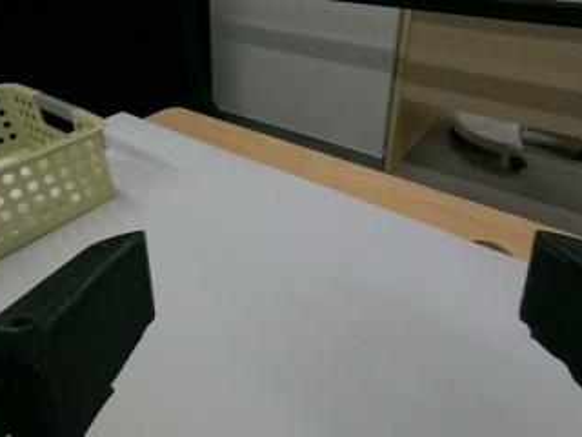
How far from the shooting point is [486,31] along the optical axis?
45.20 inches

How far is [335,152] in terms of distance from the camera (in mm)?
1674

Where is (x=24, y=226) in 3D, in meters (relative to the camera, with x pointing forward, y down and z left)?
(0.365, 0.008, 0.243)

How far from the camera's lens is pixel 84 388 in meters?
0.07

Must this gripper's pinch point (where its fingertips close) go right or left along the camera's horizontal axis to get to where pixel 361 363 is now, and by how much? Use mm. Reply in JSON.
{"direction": "right", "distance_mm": 36}

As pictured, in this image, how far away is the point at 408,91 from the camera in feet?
4.55

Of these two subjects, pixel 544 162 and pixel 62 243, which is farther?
pixel 544 162

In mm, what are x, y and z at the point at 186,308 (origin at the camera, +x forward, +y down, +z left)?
(309, 70, 81)

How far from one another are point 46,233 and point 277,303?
9.63 inches

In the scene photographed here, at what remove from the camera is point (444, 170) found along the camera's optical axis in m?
1.60

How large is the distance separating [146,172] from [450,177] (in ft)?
4.46

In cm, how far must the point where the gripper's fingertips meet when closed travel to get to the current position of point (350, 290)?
21.6

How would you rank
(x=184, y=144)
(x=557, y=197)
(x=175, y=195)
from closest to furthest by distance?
(x=175, y=195) → (x=184, y=144) → (x=557, y=197)

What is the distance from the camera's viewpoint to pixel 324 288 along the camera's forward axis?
0.32 m

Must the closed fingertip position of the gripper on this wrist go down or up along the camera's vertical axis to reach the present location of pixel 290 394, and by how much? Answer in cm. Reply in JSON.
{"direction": "down", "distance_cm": 10.5}

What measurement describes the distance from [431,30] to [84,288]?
1396 millimetres

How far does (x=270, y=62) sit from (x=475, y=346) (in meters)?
1.54

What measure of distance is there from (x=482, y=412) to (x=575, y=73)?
47.02 inches

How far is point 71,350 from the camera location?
0.214ft

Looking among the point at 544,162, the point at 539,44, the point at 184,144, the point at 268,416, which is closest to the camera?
the point at 268,416

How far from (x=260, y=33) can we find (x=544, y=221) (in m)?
1.26

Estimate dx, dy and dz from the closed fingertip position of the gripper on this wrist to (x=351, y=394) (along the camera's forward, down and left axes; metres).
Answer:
(0.138, 0.105, -0.027)

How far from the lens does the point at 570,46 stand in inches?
41.31

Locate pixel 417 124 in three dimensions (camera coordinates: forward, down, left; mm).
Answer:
(1684, -403, -544)

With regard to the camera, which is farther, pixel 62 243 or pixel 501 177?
pixel 501 177

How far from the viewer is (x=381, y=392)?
9.84 inches

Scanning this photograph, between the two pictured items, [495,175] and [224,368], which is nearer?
[224,368]
